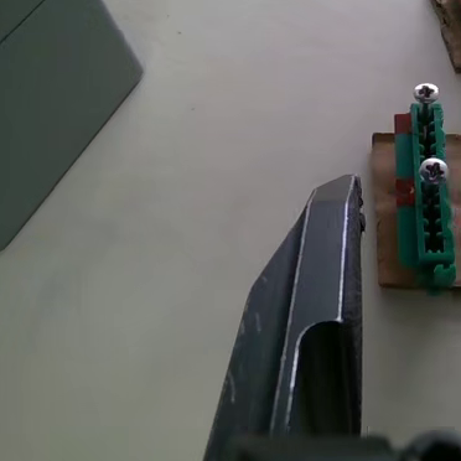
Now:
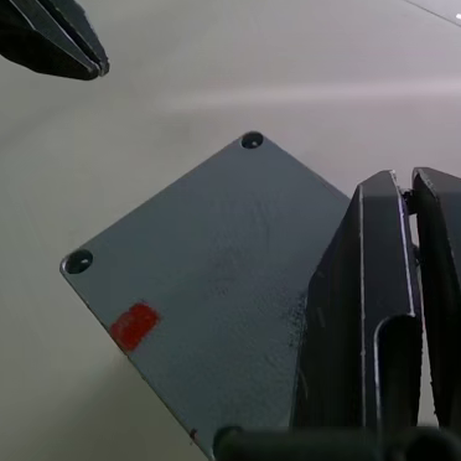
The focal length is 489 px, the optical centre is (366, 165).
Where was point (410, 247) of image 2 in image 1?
on the gripper
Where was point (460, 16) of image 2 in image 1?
out of view
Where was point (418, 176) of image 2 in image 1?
on the gripper
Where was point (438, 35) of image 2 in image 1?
out of view
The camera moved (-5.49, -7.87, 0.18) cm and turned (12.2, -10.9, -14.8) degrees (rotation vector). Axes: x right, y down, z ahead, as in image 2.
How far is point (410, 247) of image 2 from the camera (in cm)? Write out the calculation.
Same point in image 1: it moves with the camera, so can't triangulate
Depth ≈ 7.0 cm
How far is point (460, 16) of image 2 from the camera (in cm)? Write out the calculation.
Same point in image 1: out of view, so can't triangulate
Depth ≈ 30.9 cm
